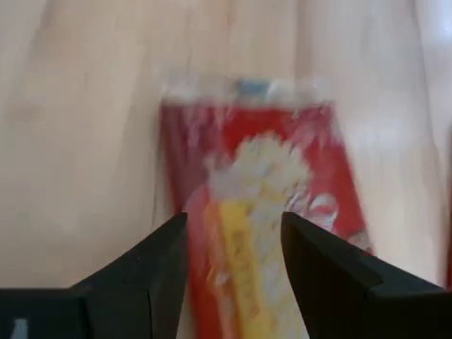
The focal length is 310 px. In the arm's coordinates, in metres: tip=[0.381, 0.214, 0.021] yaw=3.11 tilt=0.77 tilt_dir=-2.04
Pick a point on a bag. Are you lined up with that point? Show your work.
Bag: at (259, 188)
Going straight down, the gripper lands at: (220, 229)
Error right in the picture ≈ 0.019 m
Error up in the picture ≈ 0.020 m
Picture right, in the arm's axes = (cos(yaw), sin(yaw)) = (cos(3.11), sin(3.11)) = (-1.000, 0.032)
Picture up, in the arm's axes = (-sin(yaw), cos(yaw)) = (-0.032, -1.000)
Move = error right · picture right + error up · picture up = 0.019 · (-1.000, 0.032) + 0.020 · (-0.032, -1.000) = (-0.020, -0.019) m
Target = tip + move = (0.381, 0.214) + (-0.020, -0.019) = (0.361, 0.195) m
Length of the move = √((-0.020)² + (-0.019)²) = 0.028 m
Lined up (within 0.02 m)? 0.028 ≥ 0.02, so no
